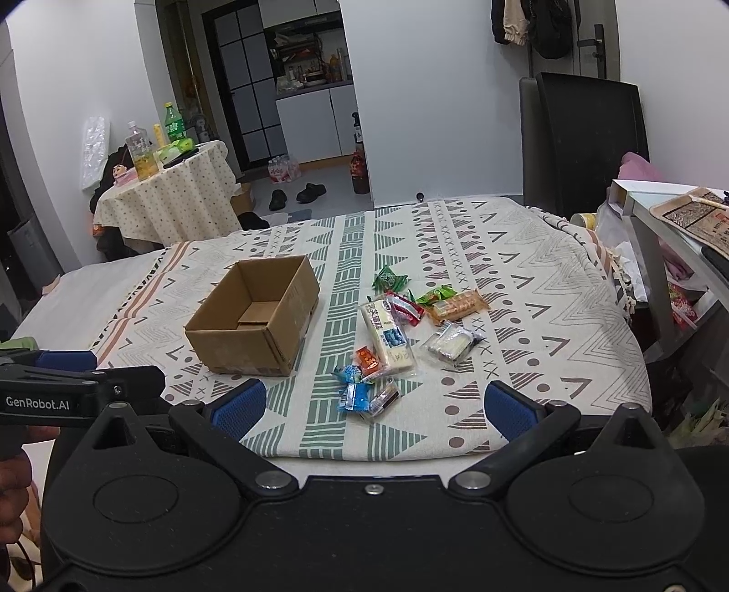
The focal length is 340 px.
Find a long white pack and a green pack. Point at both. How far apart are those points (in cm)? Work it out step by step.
Long white pack: at (387, 333), depth ≈ 48.6 cm
Green pack: at (390, 279), depth ≈ 61.7 cm
Difference across the image ≈ 8.5 cm
Depth difference = 61.7 − 48.6 = 13.1 cm
Straight-line distance = √(difference across the image² + depth difference²) = √(8.5² + 13.1²) = 15.6 cm
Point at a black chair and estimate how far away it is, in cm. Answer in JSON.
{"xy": [583, 137], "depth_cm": 69.2}
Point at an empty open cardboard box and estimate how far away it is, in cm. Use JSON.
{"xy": [255, 317], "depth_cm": 61.6}
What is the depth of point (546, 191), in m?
0.810
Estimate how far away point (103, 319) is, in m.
0.728
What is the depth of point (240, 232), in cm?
97.9
